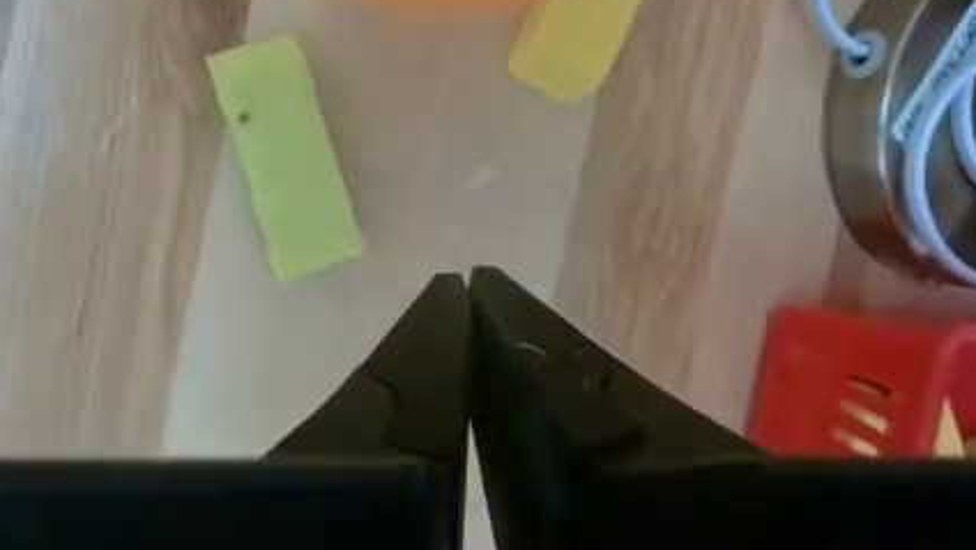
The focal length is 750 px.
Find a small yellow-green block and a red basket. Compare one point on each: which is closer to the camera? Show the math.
Small yellow-green block: pixel (263, 72), depth: about 15.9 cm
Red basket: pixel (862, 376), depth: about 18.1 cm
Compare the depths: 15.9 < 18.1
Answer: small yellow-green block
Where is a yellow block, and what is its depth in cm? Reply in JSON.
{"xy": [565, 54], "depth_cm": 17.2}
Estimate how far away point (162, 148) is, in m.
0.15
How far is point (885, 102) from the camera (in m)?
0.20
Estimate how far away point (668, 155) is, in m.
0.20
